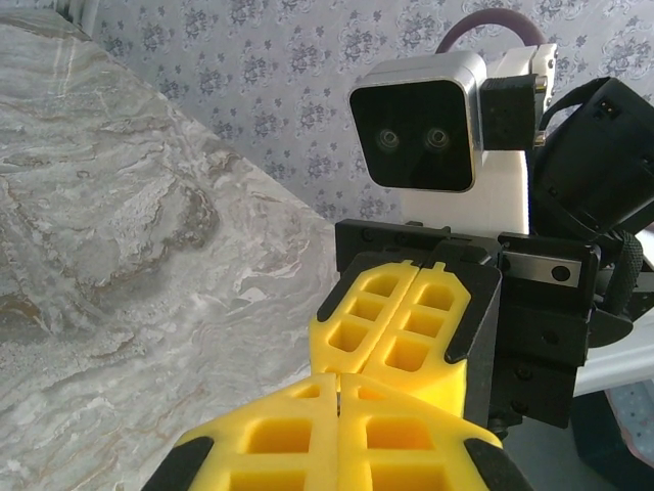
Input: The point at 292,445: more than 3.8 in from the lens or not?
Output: No.
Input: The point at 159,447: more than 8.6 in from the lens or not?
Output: Yes.
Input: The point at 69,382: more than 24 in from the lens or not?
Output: No.
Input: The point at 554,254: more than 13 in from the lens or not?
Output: No.
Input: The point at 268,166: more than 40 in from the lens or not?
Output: No.
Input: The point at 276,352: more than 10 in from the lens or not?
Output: Yes.
